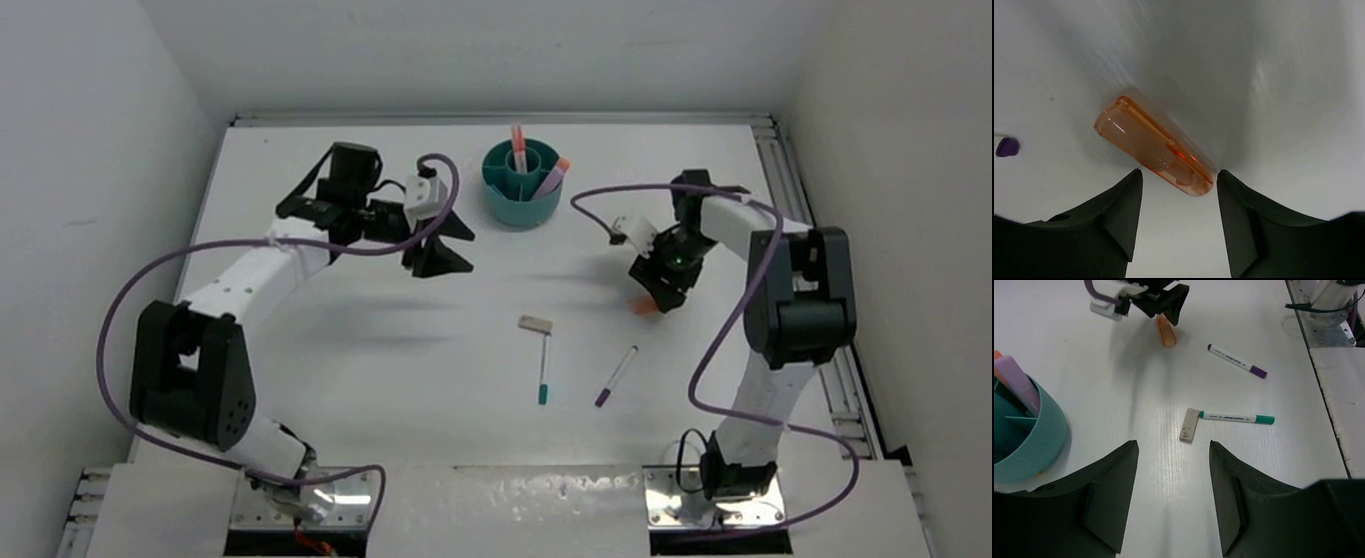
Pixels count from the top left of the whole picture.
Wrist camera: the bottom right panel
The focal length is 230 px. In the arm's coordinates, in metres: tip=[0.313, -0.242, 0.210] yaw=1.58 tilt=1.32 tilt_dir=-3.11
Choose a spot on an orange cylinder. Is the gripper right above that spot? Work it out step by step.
Orange cylinder: pixel (1166, 332)
Where the gripper would land: (1188, 492)
Error right in the picture: about -0.037 m
Error up in the picture: about 0.305 m
Picture right, in the arm's axes = (cos(yaw), sin(yaw)) = (cos(1.58), sin(1.58)) = (-0.009, 1.000)
Picture up, in the arm's axes = (-sin(yaw), cos(yaw)) = (-1.000, -0.009)
Move = error right * picture right + error up * picture up = -0.037 * (-0.009, 1.000) + 0.305 * (-1.000, -0.009) = (-0.305, -0.040) m
Goal = tip + move = (0.313, -0.242) + (-0.305, -0.040) = (0.008, -0.282) m
Length of the move = sqrt((-0.305)^2 + (-0.040)^2) = 0.308 m
Lined up (within 0.02 m)? 0.308 >= 0.02, so no
